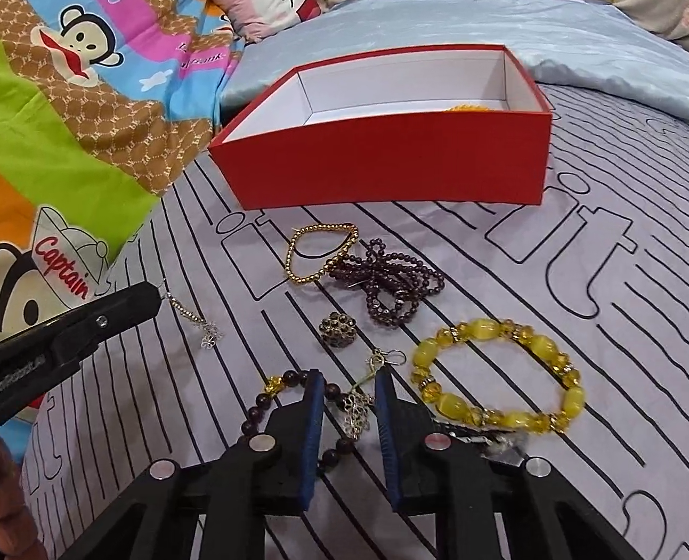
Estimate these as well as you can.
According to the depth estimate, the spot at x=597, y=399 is 0.111 meters from the camera.
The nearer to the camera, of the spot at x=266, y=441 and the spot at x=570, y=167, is the spot at x=266, y=441.
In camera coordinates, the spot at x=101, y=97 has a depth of 0.338 meters.
